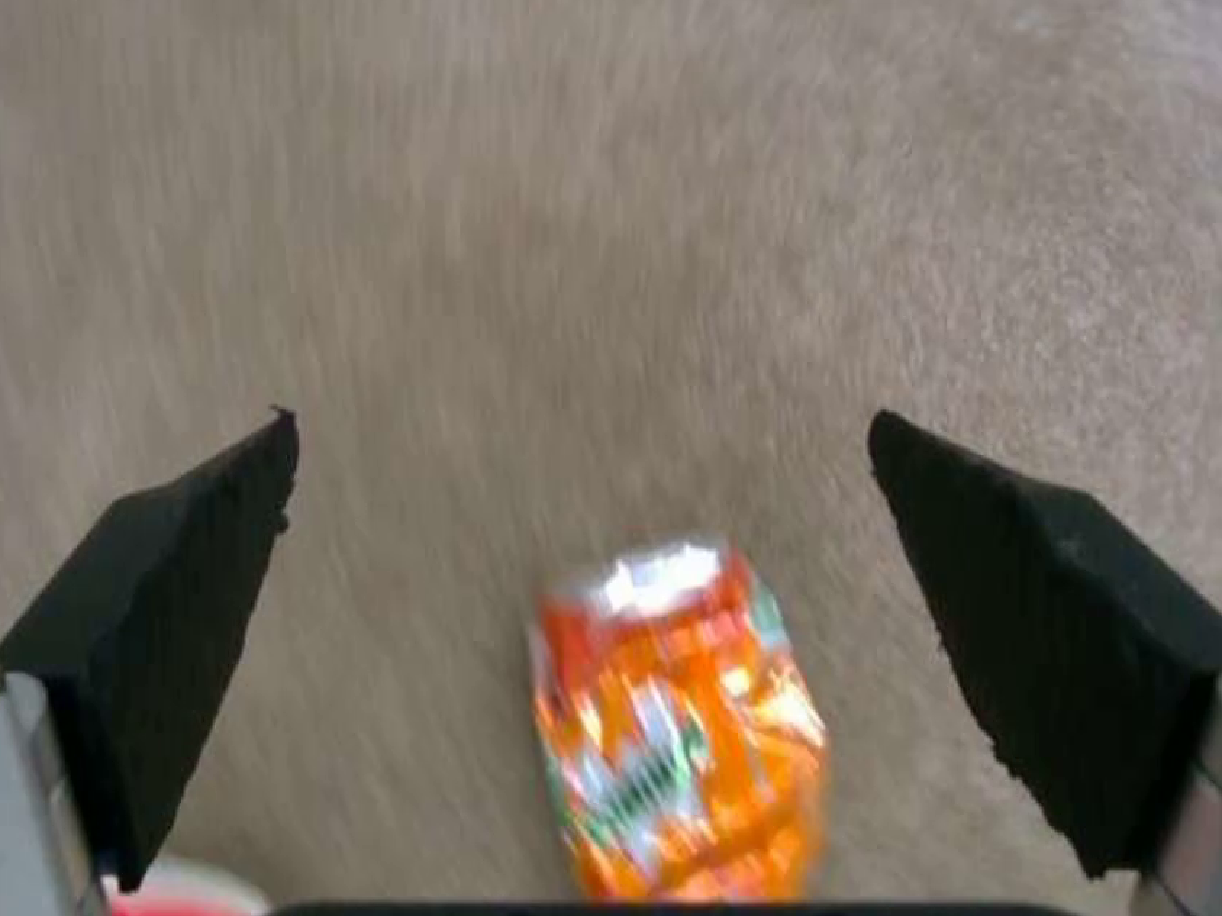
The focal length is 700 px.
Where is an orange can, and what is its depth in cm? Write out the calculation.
Position in the image: (674, 726)
Endpoints: (545, 763), (814, 703)
Span in pixels = √((814 - 545)² + (763 - 703)²) = 276 px
True span ≈ 9.2 cm
Distance = focal length × true span / span in pixels = 700 × 9.2 / 276 = 23.3 cm
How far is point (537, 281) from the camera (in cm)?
26.2
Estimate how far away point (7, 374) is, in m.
0.224
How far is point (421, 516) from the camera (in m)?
0.234
